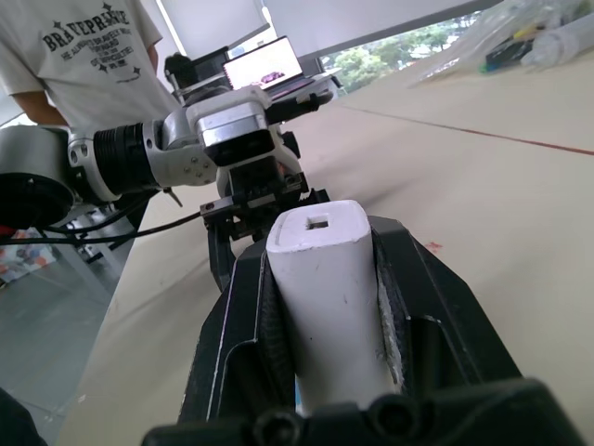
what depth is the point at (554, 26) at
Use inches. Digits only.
17.9

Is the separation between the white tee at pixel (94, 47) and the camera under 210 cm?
Yes.

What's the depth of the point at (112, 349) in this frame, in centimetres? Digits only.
28.4

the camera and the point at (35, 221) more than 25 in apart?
No.

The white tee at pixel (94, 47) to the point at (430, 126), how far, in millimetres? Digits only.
938

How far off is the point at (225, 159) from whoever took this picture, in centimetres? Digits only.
23.2

